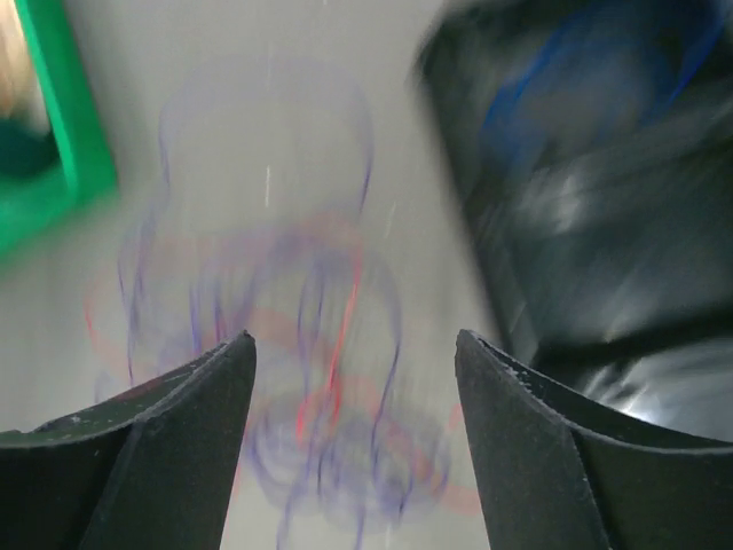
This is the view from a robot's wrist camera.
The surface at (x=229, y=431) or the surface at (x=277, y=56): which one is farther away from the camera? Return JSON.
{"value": "surface at (x=277, y=56)"}

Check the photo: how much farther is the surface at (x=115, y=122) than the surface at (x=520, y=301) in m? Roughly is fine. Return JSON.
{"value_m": 0.15}

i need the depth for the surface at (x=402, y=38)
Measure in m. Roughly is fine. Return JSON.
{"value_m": 0.35}

